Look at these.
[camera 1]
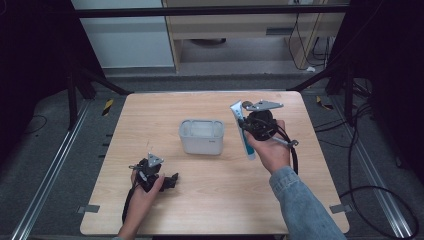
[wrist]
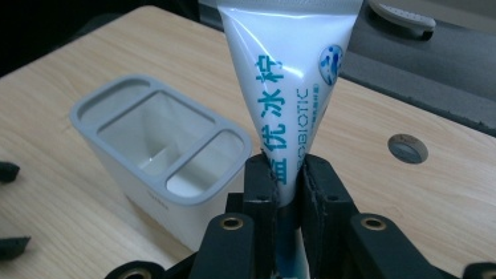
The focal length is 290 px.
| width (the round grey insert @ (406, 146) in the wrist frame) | 47 mm |
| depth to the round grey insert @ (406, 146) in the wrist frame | 367 mm |
